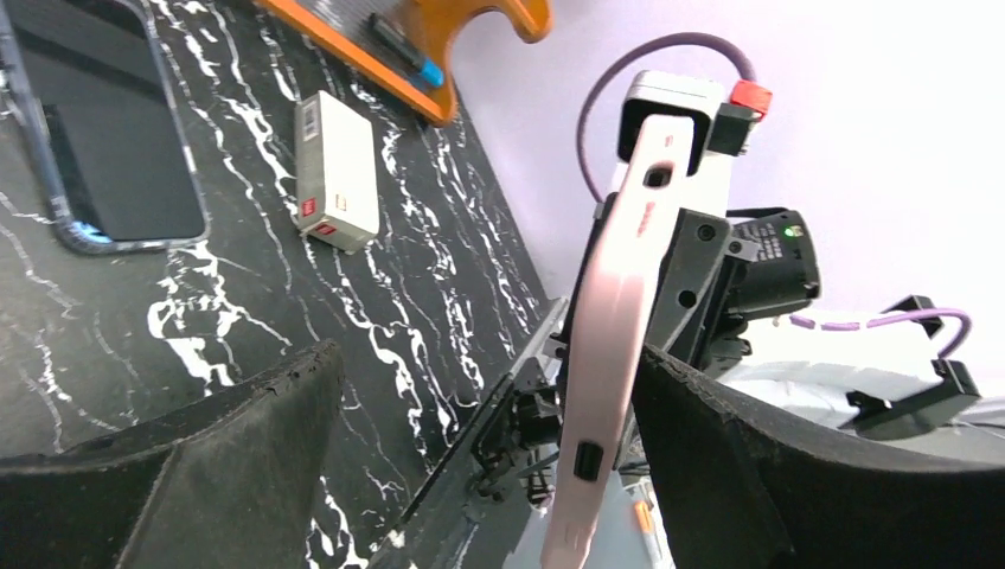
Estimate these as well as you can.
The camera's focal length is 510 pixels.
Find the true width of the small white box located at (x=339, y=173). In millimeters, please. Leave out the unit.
62
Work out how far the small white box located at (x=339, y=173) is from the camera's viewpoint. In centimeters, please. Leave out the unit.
39
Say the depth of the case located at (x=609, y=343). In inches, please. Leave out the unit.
4
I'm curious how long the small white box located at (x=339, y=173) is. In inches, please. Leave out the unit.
5
